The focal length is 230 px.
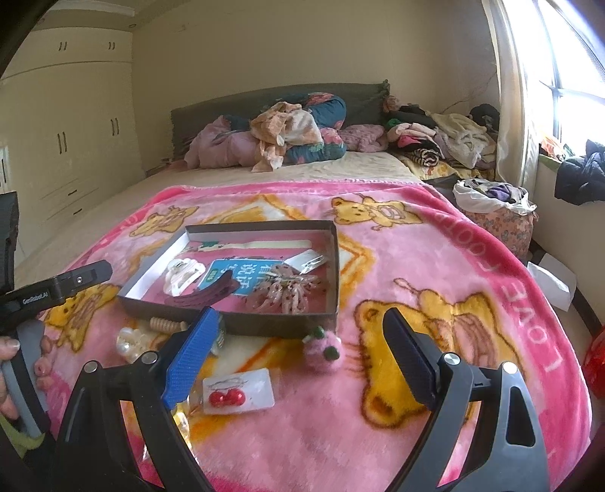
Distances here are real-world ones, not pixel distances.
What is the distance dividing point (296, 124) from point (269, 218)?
0.84m

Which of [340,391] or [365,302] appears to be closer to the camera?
[340,391]

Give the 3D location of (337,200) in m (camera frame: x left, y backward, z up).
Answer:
(-0.098, -0.594, 0.126)

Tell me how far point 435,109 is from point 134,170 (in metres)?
3.48

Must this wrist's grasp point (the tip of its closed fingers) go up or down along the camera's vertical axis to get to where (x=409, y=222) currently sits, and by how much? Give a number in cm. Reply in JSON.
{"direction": "up", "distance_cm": 9.2}

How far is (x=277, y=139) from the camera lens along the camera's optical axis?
112.4 centimetres

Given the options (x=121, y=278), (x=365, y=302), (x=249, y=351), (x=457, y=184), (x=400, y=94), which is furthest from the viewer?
(x=400, y=94)

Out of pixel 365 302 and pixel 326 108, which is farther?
pixel 326 108

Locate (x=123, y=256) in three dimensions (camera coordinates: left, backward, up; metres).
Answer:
(0.403, -0.418, -0.018)

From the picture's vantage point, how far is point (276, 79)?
5.945ft

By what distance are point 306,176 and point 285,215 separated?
0.43m

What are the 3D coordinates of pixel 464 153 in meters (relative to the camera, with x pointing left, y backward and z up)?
(-1.105, -1.182, 0.640)

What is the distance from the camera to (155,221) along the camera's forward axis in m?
0.59

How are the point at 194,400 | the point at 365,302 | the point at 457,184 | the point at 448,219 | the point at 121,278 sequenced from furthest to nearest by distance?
the point at 457,184 → the point at 448,219 → the point at 121,278 → the point at 365,302 → the point at 194,400

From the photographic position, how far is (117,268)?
14.72 inches

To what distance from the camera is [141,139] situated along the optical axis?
219.5 centimetres

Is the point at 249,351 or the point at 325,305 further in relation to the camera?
the point at 325,305

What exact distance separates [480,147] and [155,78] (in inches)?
130.59

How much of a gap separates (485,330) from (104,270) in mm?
403

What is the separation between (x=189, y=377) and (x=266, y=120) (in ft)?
4.33

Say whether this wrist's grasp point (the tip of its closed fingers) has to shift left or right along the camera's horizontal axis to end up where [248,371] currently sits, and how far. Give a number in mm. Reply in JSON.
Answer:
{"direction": "left", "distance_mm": 50}

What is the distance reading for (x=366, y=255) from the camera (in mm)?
363

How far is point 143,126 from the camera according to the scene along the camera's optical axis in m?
2.11

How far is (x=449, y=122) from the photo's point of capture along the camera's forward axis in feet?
4.26

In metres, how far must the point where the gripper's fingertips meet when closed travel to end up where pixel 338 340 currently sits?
0.09

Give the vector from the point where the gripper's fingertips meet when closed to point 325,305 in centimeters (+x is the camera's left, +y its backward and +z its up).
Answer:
(-2.9, -14.4, -3.3)

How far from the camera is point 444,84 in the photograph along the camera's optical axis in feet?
5.00
